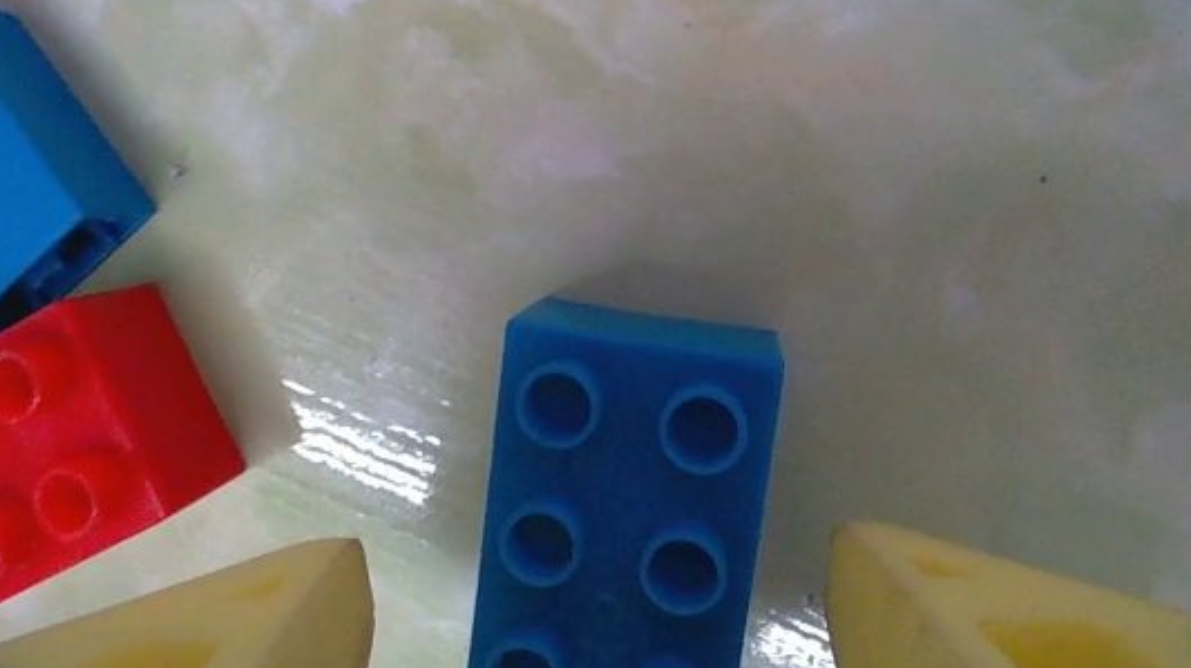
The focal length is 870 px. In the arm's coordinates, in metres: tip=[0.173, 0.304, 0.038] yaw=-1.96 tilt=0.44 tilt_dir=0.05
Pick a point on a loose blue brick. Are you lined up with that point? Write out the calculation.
Loose blue brick: at (631, 474)
Spot straight below the gripper: (609, 545)
Error right in the picture ≈ 0.002 m
Error up in the picture ≈ 0.008 m
Picture right, in the arm's axes = (cos(yaw), sin(yaw)) = (cos(-1.96), sin(-1.96)) = (-0.379, -0.925)
Picture up, in the arm's axes = (-sin(yaw), cos(yaw)) = (0.925, -0.379)
Move = error right * picture right + error up * picture up = 0.002 * (-0.379, -0.925) + 0.008 * (0.925, -0.379) = (0.007, -0.005) m
Target = tip + move = (0.173, 0.304) + (0.007, -0.005) = (0.180, 0.299) m
Length of the move = sqrt(0.007^2 + (-0.005)^2) = 0.009 m
Lined up (within 0.02 m)? 0.009 < 0.02, so yes
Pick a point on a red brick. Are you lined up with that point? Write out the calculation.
Red brick: at (30, 474)
Spot straight below the gripper: (609, 545)
Error right in the picture ≈ -0.076 m
Error up in the picture ≈ 0.007 m
Picture right, in the arm's axes = (cos(yaw), sin(yaw)) = (cos(-1.96), sin(-1.96)) = (-0.379, -0.925)
Picture up, in the arm's axes = (-sin(yaw), cos(yaw)) = (0.925, -0.379)
Move = error right * picture right + error up * picture up = -0.076 * (-0.379, -0.925) + 0.007 * (0.925, -0.379) = (0.035, 0.068) m
Target = tip + move = (0.173, 0.304) + (0.035, 0.068) = (0.208, 0.372) m
Length of the move = sqrt(0.035^2 + 0.068^2) = 0.076 m
Lined up (within 0.02 m)? 0.076 >= 0.02, so no
